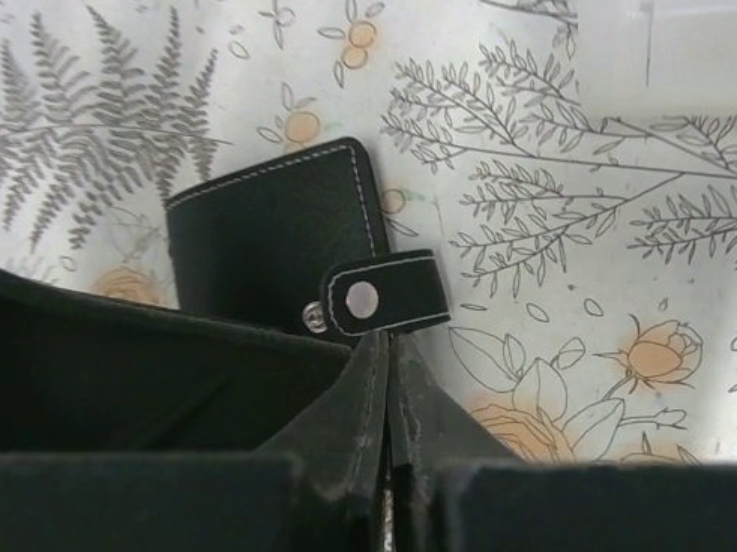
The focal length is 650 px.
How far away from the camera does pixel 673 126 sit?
17.5 centimetres

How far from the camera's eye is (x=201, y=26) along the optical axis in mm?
241

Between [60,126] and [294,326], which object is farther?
[60,126]

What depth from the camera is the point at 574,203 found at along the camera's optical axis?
7.23 inches

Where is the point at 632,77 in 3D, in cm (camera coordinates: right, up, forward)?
(6.1, 4.6, 14.5)

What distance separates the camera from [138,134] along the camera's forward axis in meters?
0.247

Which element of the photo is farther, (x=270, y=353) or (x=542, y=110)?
(x=542, y=110)

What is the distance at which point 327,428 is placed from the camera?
90mm

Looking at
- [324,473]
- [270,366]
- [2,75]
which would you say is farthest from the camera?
[2,75]

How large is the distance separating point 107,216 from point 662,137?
0.196 meters

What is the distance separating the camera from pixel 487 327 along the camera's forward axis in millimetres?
190

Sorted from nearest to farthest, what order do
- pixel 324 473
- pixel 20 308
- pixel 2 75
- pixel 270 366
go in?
pixel 324 473
pixel 20 308
pixel 270 366
pixel 2 75

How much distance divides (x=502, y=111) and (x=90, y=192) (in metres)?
0.160

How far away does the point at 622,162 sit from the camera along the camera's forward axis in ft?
0.590

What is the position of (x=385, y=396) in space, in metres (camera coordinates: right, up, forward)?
(0.003, -0.019, 0.104)

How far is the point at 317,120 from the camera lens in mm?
218

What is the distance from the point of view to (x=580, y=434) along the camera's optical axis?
0.178 metres

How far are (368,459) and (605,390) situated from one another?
118mm

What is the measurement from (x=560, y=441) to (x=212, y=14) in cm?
19.0

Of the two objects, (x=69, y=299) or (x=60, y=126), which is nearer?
(x=69, y=299)

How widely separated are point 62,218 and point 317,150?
123mm

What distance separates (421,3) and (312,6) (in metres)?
0.039

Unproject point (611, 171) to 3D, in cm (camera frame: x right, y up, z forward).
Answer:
(6.9, 3.0, 18.1)
